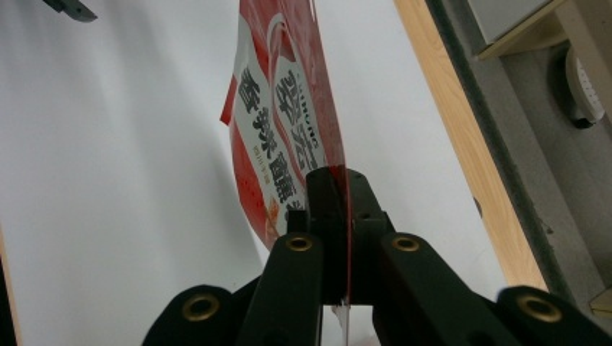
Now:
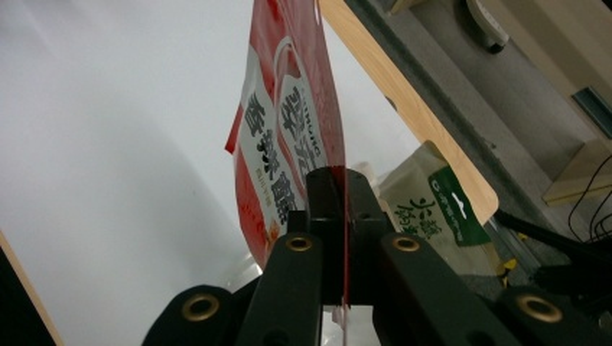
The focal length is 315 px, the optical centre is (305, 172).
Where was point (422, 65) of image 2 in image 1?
[496, 122]
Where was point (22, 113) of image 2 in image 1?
[75, 147]
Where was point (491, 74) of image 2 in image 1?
[569, 150]
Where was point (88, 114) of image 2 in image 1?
[144, 162]
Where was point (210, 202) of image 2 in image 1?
hidden
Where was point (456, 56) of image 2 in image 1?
[536, 122]
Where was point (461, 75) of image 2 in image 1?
[535, 144]
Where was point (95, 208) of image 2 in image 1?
[123, 284]
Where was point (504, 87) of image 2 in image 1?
[580, 168]
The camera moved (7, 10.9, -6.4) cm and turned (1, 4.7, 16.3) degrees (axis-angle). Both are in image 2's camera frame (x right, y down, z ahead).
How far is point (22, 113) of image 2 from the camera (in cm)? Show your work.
Same point in image 1: (75, 147)
Lens distortion: small
With the camera's turn undone = (75, 147) rotated by (-1, -4.7, -16.3) degrees = (36, 225)
Parallax in y = 225 - 113 = 112 px
Pixels from centre = 225 - 172 = 53 px
Depth = (focal length * move down - pixels from centre * move ahead) / parallax = (315 * 10.9 - 53 * (-6.4)) / 112 = (3433.5 - (-339.2)) / 112 = 3772.7 / 112 = 33.7 cm
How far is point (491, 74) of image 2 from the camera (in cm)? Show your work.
Same point in image 1: (569, 150)
Lens distortion: small
With the camera's turn undone = (569, 150) rotated by (-1, -4.7, -16.3) degrees = (513, 92)
Parallax in x = 513 - 491 = 22 px
Pixels from centre = 513 - 305 = 208 px
Depth = (focal length * move right - pixels from centre * move ahead) / parallax = (315 * 7 - 208 * (-6.4)) / 22 = (2205 - (-1331.2)) / 22 = 3536.2 / 22 = 160.7 cm
